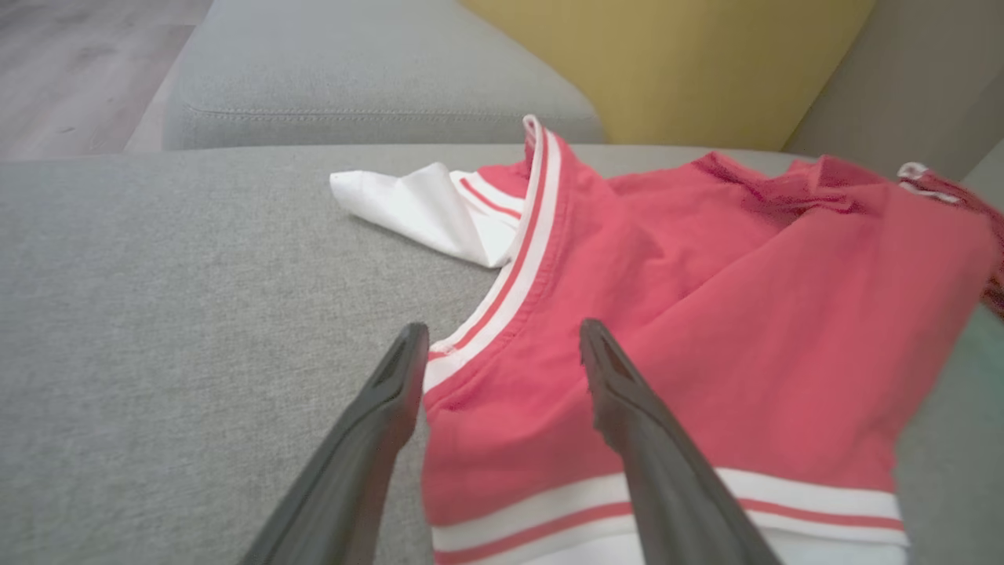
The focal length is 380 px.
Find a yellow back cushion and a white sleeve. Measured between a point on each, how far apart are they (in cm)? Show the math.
Yellow back cushion: pixel (699, 71), depth ≈ 48.9 cm
White sleeve: pixel (430, 205), depth ≈ 18.8 cm
Offset across the image ≈ 38.6 cm
Depth offset = 48.9 − 18.8 = 30.1 cm
Total distance = √(offset across the image² + depth offset²) = √(38.6² + 30.1²) = 48.9 cm
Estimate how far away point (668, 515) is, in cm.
6.2
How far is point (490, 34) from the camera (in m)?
0.70
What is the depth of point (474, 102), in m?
0.47
